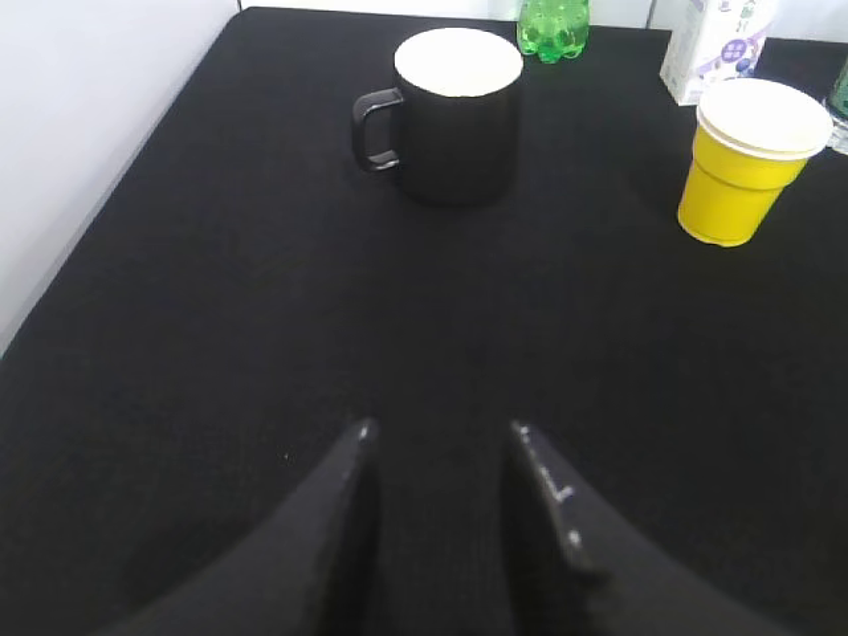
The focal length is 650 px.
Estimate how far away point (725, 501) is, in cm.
30.0
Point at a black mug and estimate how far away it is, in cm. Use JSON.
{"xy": [451, 111], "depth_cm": 38.5}
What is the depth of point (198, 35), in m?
0.59
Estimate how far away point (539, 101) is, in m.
0.52
